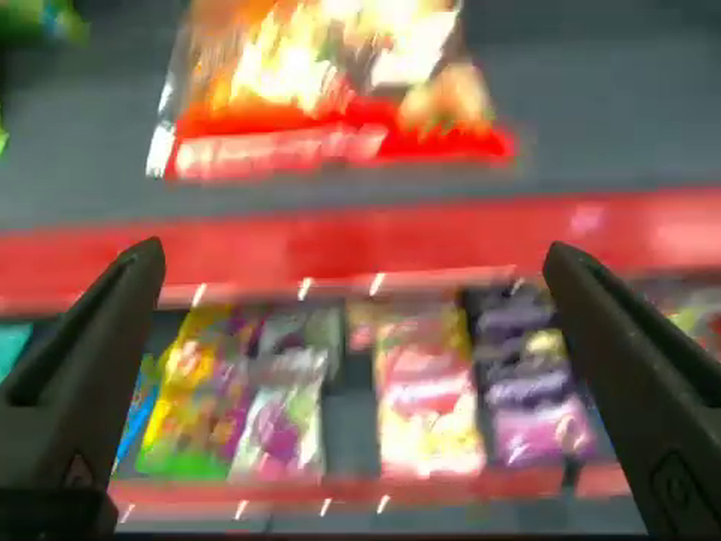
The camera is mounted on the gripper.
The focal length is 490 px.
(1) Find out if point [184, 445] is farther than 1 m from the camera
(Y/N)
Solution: N
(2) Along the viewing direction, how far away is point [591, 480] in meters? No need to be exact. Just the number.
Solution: 0.57
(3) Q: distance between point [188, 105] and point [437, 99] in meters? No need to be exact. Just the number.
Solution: 0.12
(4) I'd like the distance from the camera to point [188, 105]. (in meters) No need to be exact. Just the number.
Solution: 0.25
